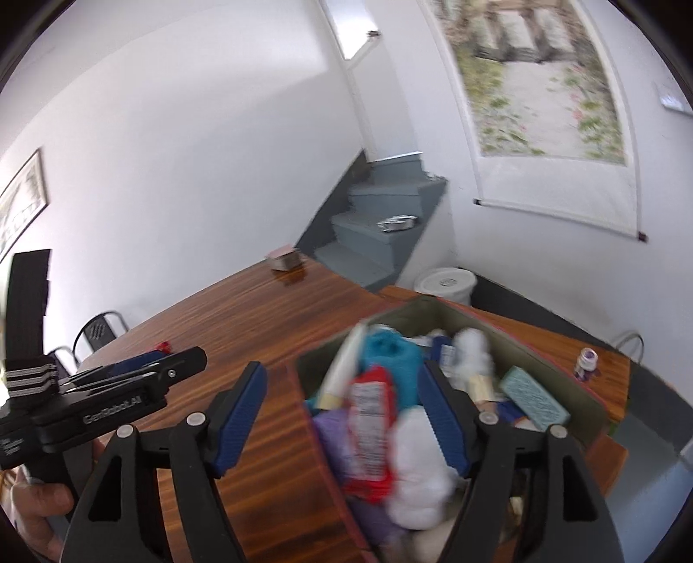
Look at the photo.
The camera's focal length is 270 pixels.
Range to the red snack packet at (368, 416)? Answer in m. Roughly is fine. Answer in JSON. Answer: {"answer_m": 0.16}
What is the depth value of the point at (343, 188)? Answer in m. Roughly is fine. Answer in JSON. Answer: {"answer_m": 2.04}
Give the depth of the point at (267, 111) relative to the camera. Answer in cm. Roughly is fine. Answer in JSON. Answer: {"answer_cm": 162}
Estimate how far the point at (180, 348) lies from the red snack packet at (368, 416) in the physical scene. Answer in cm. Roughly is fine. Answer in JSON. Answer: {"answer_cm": 50}
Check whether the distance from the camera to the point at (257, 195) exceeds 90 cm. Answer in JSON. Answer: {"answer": true}
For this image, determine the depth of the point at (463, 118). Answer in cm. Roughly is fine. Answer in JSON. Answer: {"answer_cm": 89}
